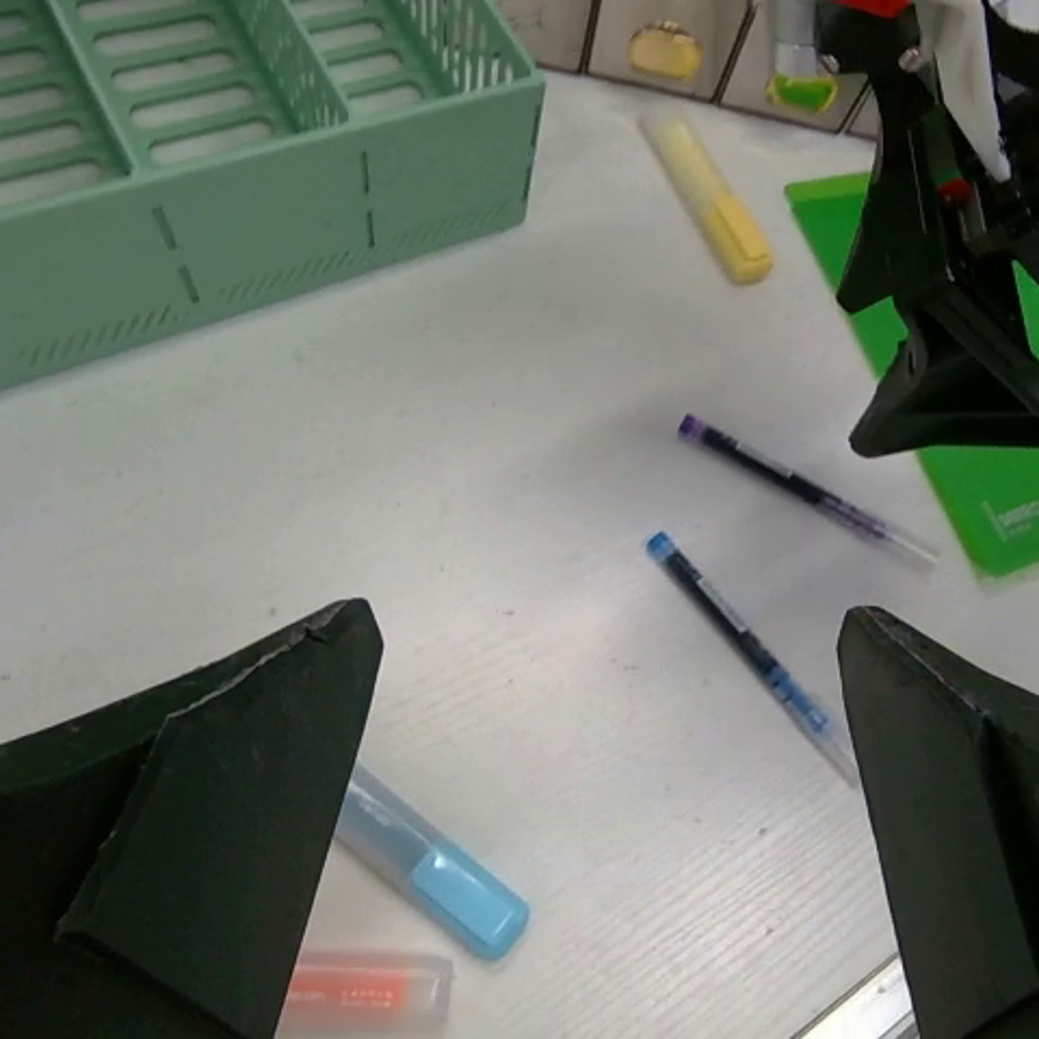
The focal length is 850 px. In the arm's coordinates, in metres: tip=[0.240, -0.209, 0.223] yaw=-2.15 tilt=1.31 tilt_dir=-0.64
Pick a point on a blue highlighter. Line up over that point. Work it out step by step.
Blue highlighter: at (425, 866)
Spot straight below the gripper: (498, 777)
Gap right in the picture ≈ -0.025 m
Gap up in the picture ≈ -0.034 m
Picture right, in the arm's axes = (cos(yaw), sin(yaw)) = (cos(-2.15), sin(-2.15)) = (-0.547, -0.837)
Picture up, in the arm's axes = (-sin(yaw), cos(yaw)) = (0.837, -0.547)
Move = gap right * picture right + gap up * picture up = -0.025 * (-0.547, -0.837) + (-0.034) * (0.837, -0.547) = (-0.015, 0.040) m
Target = tip + move = (0.240, -0.209) + (-0.015, 0.040) = (0.225, -0.169) m
Distance to move = sqrt((-0.015)^2 + 0.040^2) = 0.043 m
Lined up before moving (within 0.02 m)? 0.043 >= 0.02, so no
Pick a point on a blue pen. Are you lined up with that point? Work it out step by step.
Blue pen: at (750, 650)
Spot straight below the gripper: (498, 777)
Gap right in the picture ≈ 0.105 m
Gap up in the picture ≈ 0.057 m
Picture right, in the arm's axes = (cos(yaw), sin(yaw)) = (cos(-2.15), sin(-2.15)) = (-0.547, -0.837)
Picture up, in the arm's axes = (-sin(yaw), cos(yaw)) = (0.837, -0.547)
Move = gap right * picture right + gap up * picture up = 0.105 * (-0.547, -0.837) + 0.057 * (0.837, -0.547) = (-0.010, -0.119) m
Target = tip + move = (0.240, -0.209) + (-0.010, -0.119) = (0.230, -0.328) m
Distance to move = sqrt((-0.010)^2 + (-0.119)^2) = 0.119 m
Lined up (within 0.02 m)? 0.119 >= 0.02, so no
